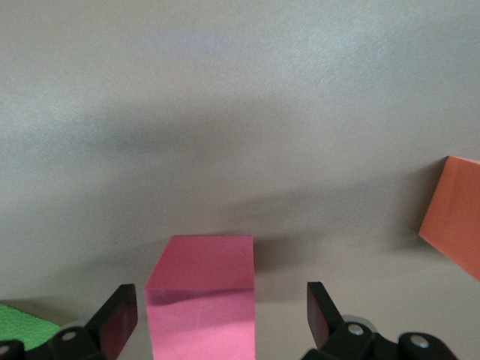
side shift to align with the red block at <202, 296>: 9 millimeters to the left
axial distance tip to the orange cube at <454, 225>: 12 millimeters
the orange cube at <454, 225> lateral side: right
viewer distance to the red block at <202, 296>: 145 millimeters
